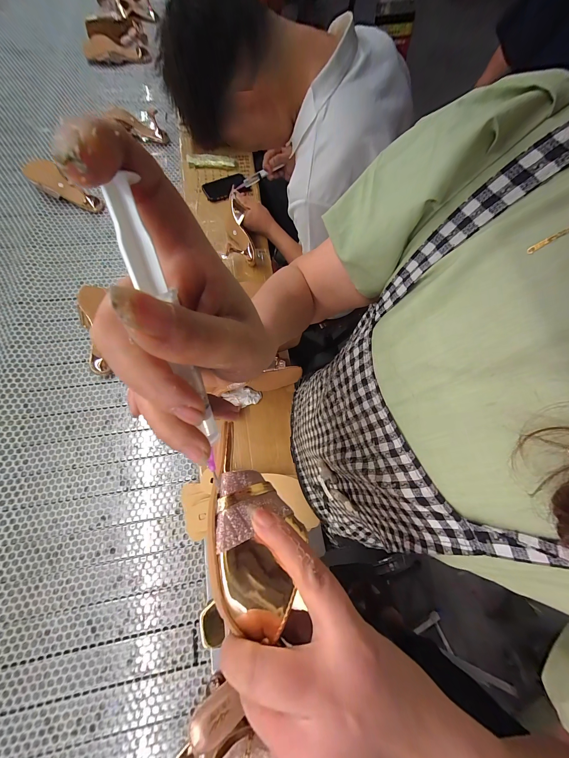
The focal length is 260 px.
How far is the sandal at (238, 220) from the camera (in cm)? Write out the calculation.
Opposite edges: (235, 188), (225, 259)
Real span: about 21.2 cm
Span in the image = sqrt((235 - 225)^2 + (259 - 188)^2) = 72 px
Depth = focal length * real span / span in the image = 260 * 21.2 / 72 = 76.6 cm
